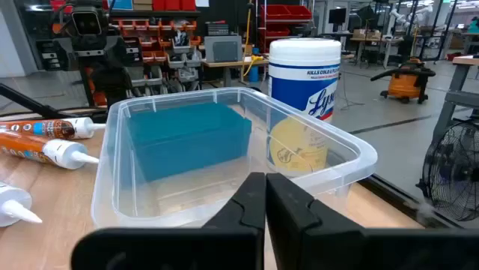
Q: How far ahead along the tool axis is the white nozzle at (13, 209) from the TCP, in centimeters? Reply in plain English.
A: Measured along the approach axis, the fingertips are short of the white nozzle at (13, 209) by 15.0 cm.
Q: How far ahead along the tool axis is the Gorilla sealant tube at (60, 152) from the TCP, in centimeters? Reply in plain English.
A: Measured along the approach axis, the fingertips are short of the Gorilla sealant tube at (60, 152) by 28.1 cm.
Q: Tell me the horizontal and vertical moves to align the end effector with the white nozzle at (13, 209). In centimeters, please. Reply in plain English.
A: Pointing the fingers straight at the white nozzle at (13, 209) calls for a shift of 29.3 cm to the left and 13.3 cm down.
Q: Work out how far left or right the Gorilla sealant tube at (60, 152) is from the claw. In centimeters, please. Reply in plain English.
A: Compared with the fingertips, the Gorilla sealant tube at (60, 152) sits off to the side by 32.2 cm to the left.
